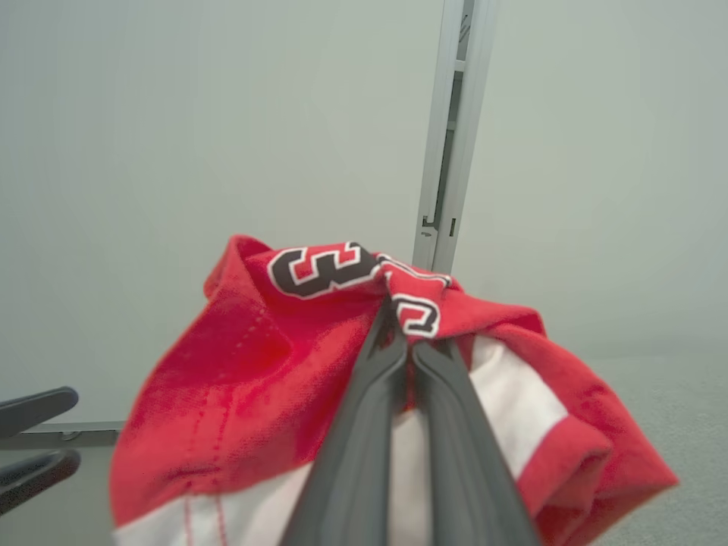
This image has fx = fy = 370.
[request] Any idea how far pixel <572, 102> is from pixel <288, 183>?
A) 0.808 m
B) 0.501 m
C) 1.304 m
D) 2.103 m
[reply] B
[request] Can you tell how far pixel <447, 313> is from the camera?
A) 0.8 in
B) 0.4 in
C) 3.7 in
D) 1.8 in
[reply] C
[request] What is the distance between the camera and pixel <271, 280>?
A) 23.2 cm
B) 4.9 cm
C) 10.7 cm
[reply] C
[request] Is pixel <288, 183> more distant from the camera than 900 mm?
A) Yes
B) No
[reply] B
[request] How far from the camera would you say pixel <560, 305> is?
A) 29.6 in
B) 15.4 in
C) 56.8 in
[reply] A
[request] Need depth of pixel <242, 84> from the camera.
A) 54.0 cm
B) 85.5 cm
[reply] A
